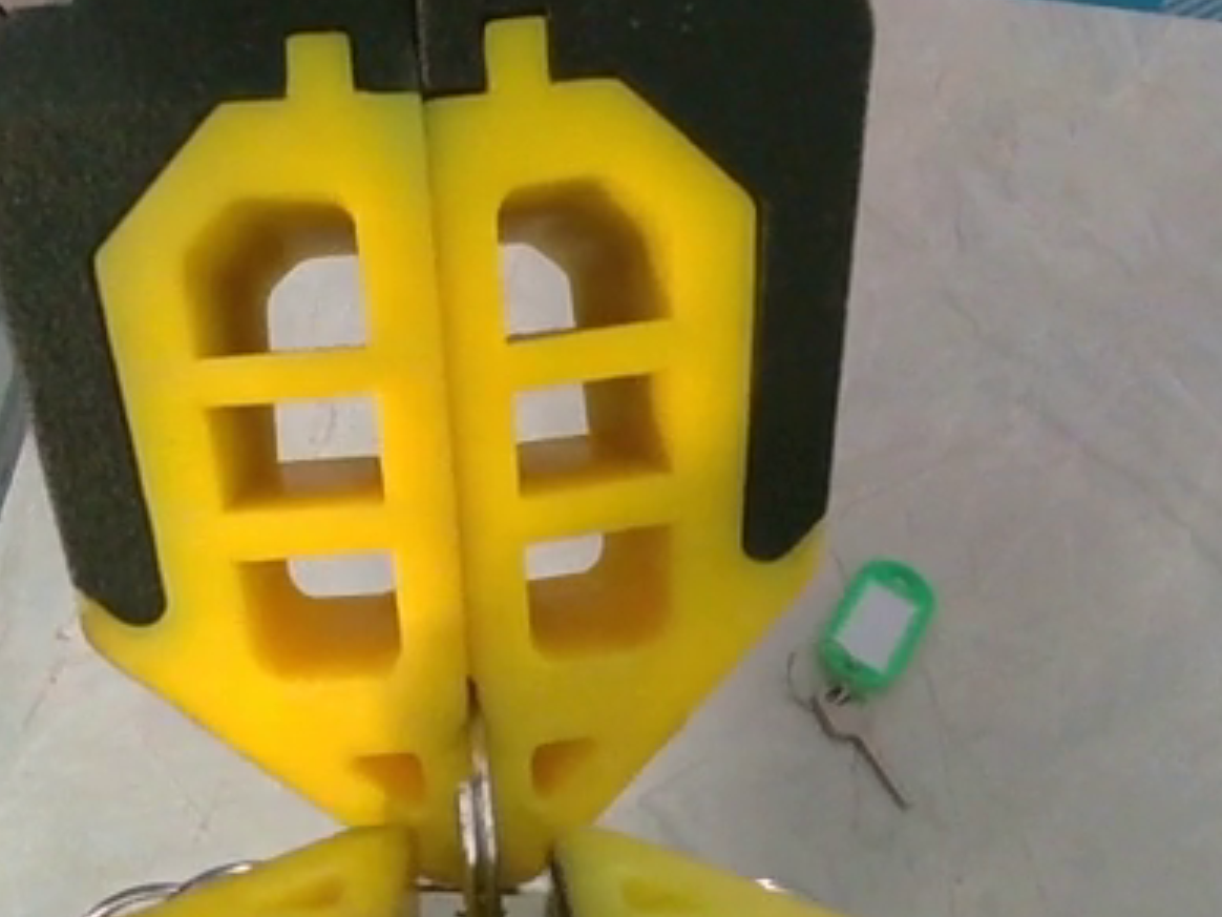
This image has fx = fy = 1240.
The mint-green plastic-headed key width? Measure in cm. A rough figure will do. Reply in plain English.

Something like 2cm.

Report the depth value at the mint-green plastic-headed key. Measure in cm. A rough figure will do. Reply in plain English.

Its depth is about 33cm.

